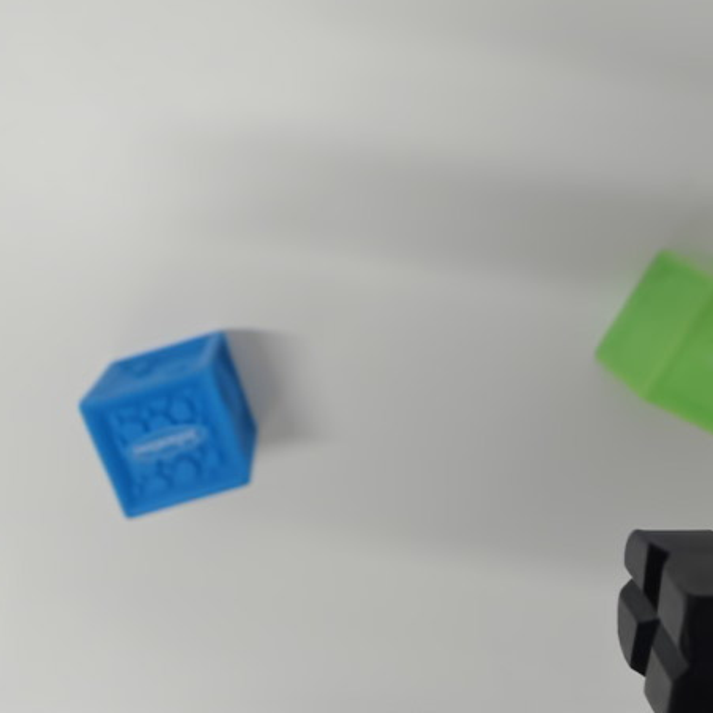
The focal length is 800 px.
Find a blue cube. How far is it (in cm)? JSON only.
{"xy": [168, 413], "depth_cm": 31.6}
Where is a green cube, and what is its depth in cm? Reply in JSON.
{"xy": [712, 353], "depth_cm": 30.9}
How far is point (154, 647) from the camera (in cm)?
40.4
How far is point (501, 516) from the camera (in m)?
0.385
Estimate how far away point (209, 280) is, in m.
0.355
